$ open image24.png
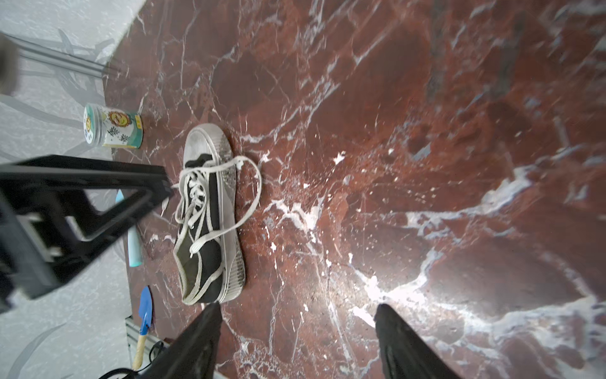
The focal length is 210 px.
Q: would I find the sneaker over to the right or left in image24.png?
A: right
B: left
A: B
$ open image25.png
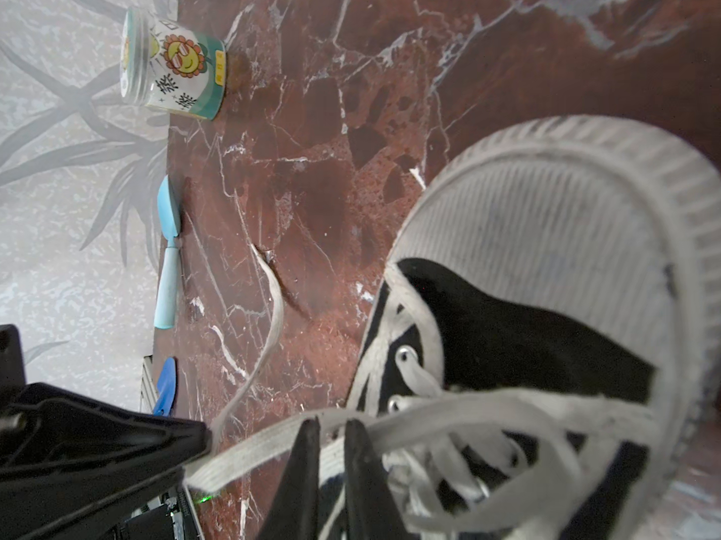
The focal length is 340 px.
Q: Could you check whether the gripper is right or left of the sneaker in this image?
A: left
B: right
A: A
